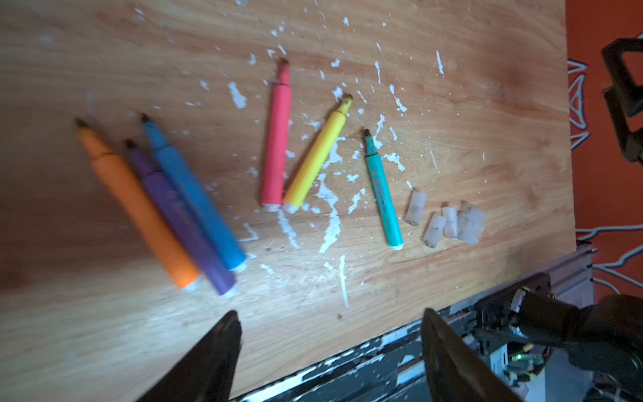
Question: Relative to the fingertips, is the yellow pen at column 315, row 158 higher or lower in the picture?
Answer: higher

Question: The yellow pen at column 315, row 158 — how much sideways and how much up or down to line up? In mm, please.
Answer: 7 millimeters to the left, then 23 millimeters up

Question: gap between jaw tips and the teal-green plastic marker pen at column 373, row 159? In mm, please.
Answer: 167 millimeters

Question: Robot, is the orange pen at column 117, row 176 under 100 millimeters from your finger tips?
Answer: no

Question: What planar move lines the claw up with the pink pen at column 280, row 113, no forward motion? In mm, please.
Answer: 37 millimeters to the left, then 59 millimeters up

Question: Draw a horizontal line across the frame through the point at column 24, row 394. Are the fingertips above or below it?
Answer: above

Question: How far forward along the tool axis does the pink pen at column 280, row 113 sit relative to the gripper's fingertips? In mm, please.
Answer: 137 millimeters

